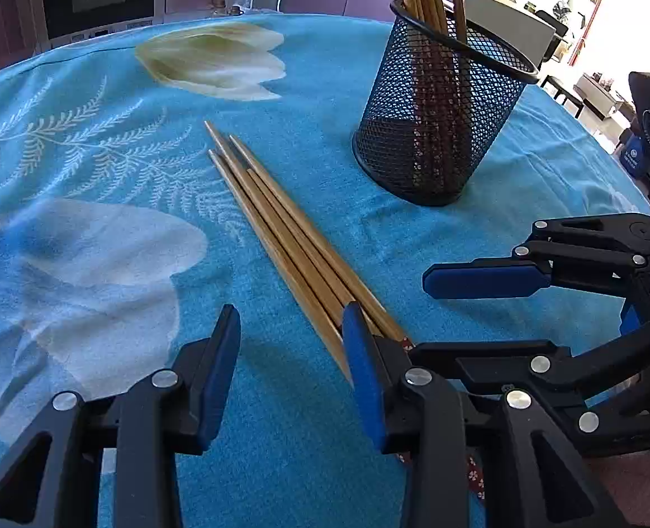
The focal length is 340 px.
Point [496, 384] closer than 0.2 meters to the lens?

Yes

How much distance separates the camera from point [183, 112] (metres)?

About 0.193 meters

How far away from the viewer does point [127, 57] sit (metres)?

About 0.198 meters

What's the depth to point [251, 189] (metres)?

About 0.171 meters

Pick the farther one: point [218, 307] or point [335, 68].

Point [335, 68]

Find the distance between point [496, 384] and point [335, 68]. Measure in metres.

About 0.273 meters

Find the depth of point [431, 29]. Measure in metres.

About 0.120 meters

